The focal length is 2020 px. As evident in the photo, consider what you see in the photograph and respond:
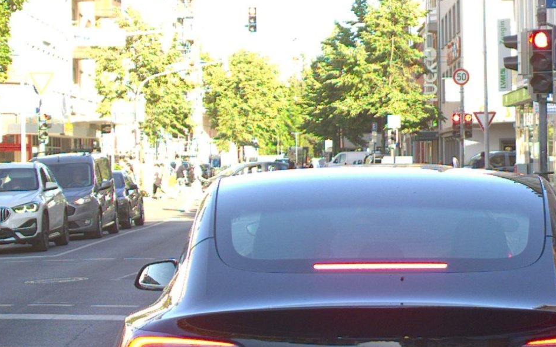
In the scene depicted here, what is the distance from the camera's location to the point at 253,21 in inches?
2554

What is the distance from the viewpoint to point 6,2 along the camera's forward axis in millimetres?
52385

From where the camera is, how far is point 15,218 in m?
34.8

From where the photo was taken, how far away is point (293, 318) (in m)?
5.81
